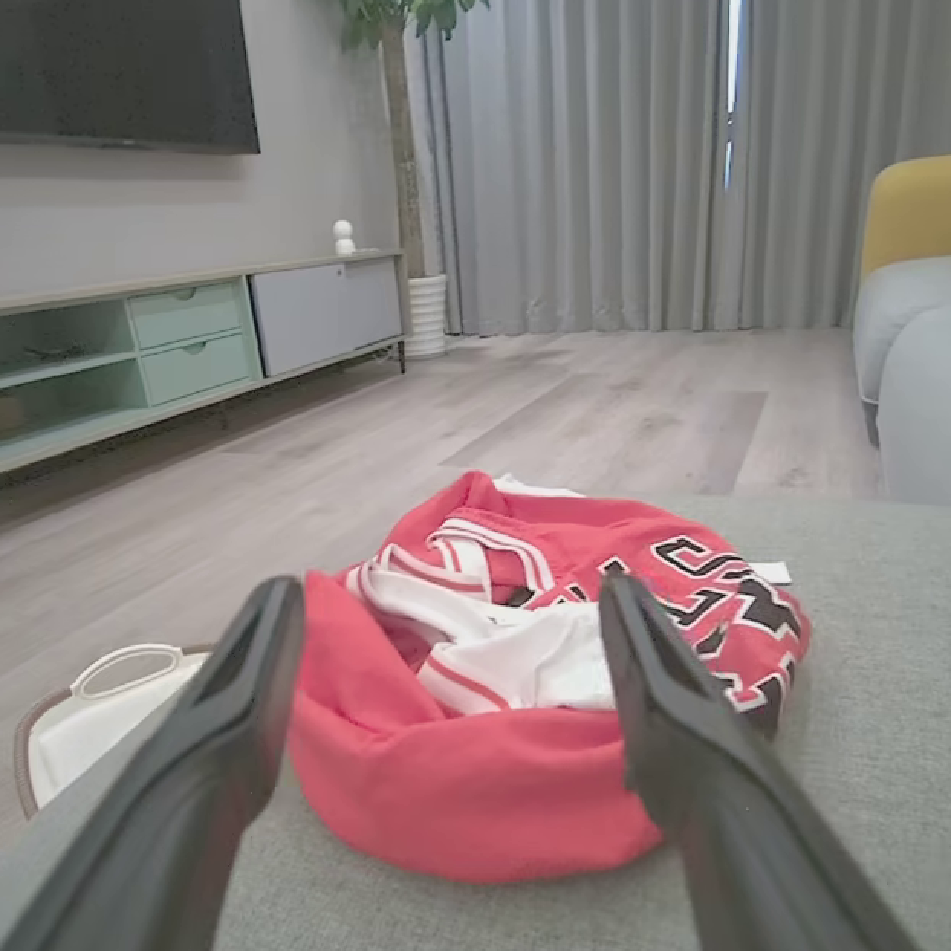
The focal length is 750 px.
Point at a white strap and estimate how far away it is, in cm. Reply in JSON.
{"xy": [150, 649], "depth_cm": 81.3}
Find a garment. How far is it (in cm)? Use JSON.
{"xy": [456, 740], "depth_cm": 23.8}
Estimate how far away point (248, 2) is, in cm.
261.2
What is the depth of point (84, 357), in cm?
193.3
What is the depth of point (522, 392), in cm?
266.5
